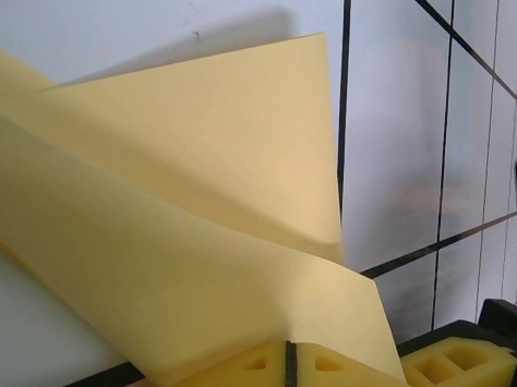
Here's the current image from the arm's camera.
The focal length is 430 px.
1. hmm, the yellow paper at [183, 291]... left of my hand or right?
left
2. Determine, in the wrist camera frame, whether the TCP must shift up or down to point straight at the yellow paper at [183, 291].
up
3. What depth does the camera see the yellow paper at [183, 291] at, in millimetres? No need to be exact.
approximately 74 millimetres
